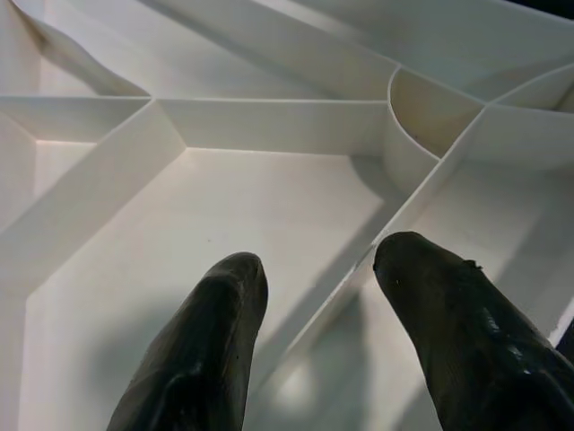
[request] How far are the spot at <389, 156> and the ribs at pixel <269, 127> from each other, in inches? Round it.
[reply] 2
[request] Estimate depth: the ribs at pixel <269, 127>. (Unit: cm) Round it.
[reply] 17
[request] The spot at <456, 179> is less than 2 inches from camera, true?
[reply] No.
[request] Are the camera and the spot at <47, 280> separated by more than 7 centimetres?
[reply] Yes.
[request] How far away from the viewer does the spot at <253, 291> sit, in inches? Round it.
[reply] 3
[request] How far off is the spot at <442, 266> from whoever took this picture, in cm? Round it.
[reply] 8
